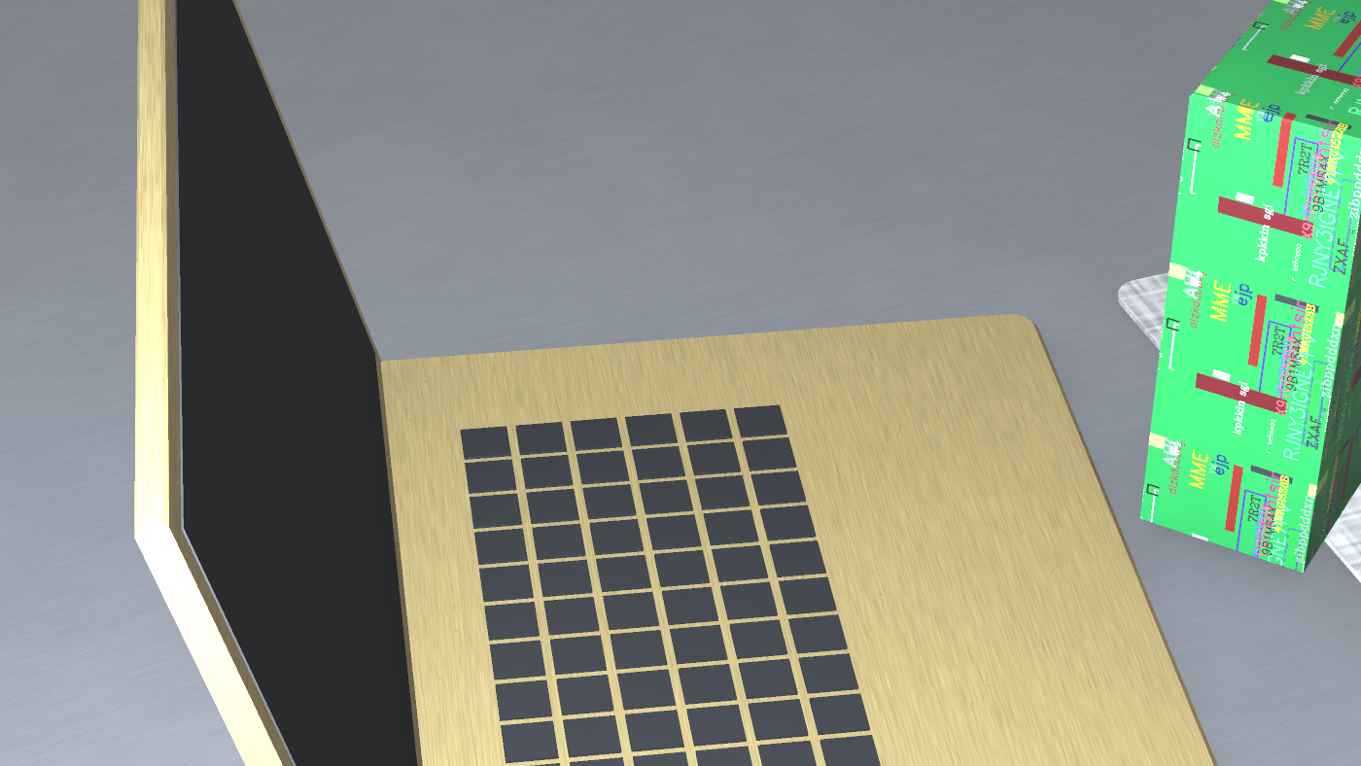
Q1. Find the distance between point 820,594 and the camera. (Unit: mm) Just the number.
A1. 989

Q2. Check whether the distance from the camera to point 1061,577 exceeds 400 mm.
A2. Yes

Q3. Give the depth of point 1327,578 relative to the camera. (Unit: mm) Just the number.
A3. 1018

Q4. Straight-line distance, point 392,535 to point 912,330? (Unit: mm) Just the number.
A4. 221

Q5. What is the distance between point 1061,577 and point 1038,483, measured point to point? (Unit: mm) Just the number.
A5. 50

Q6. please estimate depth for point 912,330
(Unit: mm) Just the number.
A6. 1112

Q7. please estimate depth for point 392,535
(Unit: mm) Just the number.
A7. 997

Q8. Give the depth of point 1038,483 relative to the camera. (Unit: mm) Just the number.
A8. 1039

